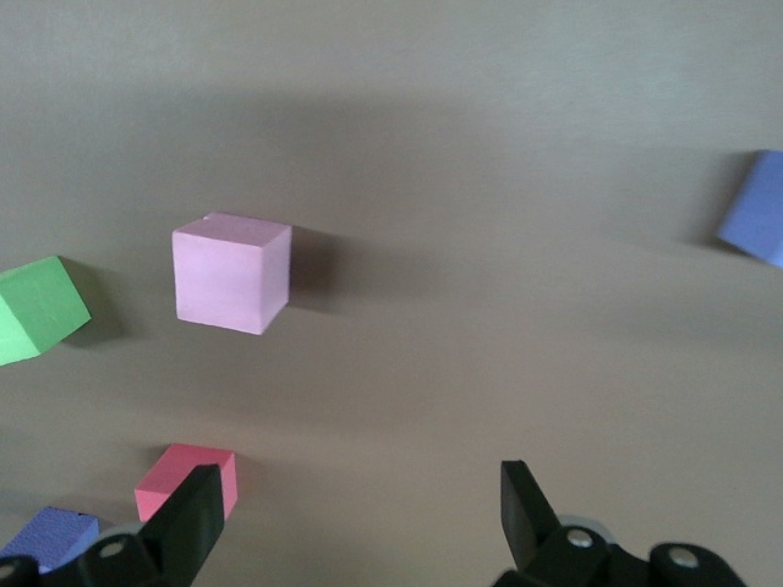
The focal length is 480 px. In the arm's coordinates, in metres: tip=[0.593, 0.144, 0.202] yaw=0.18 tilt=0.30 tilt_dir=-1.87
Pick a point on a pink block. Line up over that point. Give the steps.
Pink block: pixel (233, 259)
Where the gripper would land: (414, 274)
Gap right in the image ≈ -0.110 m
Gap up in the image ≈ 0.027 m
Image right, in the arm's axes = (cos(yaw), sin(yaw)) = (cos(0.18), sin(0.18)) = (0.984, 0.179)
Image up, in the arm's axes = (-sin(yaw), cos(yaw)) = (-0.179, 0.984)
Move = gap right × image right + gap up × image up = -0.110 × (0.984, 0.179) + 0.027 × (-0.179, 0.984) = (-0.113, 0.007) m
Target = tip + move = (0.593, 0.144) + (-0.113, 0.007) = (0.480, 0.151) m
Distance to move = √((-0.113)² + 0.007²) = 0.113 m
Lined up before the move (within 0.02 m)? 0.113 ≥ 0.02, so no
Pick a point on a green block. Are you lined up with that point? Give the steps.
Green block: pixel (42, 306)
Where the gripper would land: (414, 274)
Gap right in the image ≈ -0.281 m
Gap up in the image ≈ -0.021 m
Image right, in the arm's axes = (cos(yaw), sin(yaw)) = (cos(0.18), sin(0.18)) = (0.984, 0.179)
Image up, in the arm's axes = (-sin(yaw), cos(yaw)) = (-0.179, 0.984)
Move = gap right × image right + gap up × image up = -0.281 × (0.984, 0.179) + (-0.021) × (-0.179, 0.984) = (-0.273, -0.071) m
Target = tip + move = (0.593, 0.144) + (-0.273, -0.071) = (0.320, 0.073) m
Distance to move = √((-0.273)² + (-0.071)²) = 0.282 m
Lined up (within 0.02 m)? 0.282 ≥ 0.02, so no
